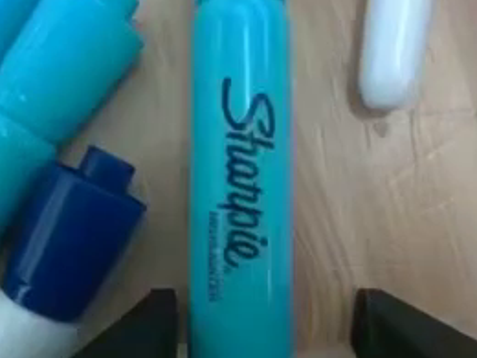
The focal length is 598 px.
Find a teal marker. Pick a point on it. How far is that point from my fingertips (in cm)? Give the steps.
Where the fingertips would meet: pixel (270, 309), depth ≈ 10.9 cm
Teal marker: pixel (237, 188), depth ≈ 8.8 cm
Ahead = object depth - fingertip depth = 8.8 - 10.9 = -2.1 cm
Right of the fingertips ≈ -0.7 cm
Down from the fingertips ≈ -2.1 cm
Straight-line distance = √(ahead² + right² + down²) = √((-2.1)² + (-0.7)² + (-2.1)²) = 3.1 cm
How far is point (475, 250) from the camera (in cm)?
10.2
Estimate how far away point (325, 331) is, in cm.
10.3
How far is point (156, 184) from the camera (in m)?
0.104
